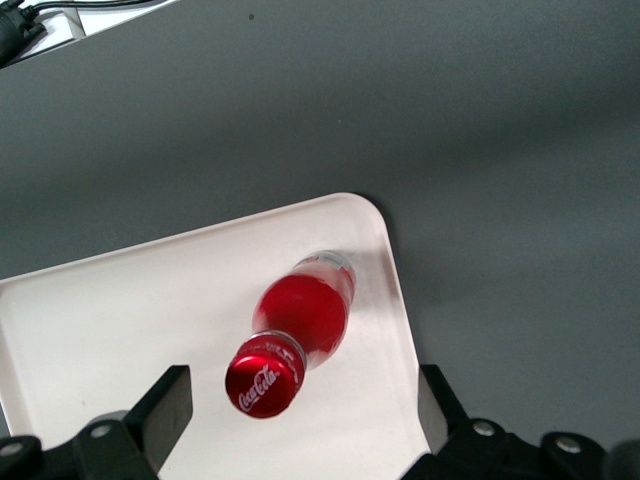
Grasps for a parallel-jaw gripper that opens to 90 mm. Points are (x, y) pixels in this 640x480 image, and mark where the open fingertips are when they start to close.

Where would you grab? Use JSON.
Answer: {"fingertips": [[227, 325], [327, 380]]}

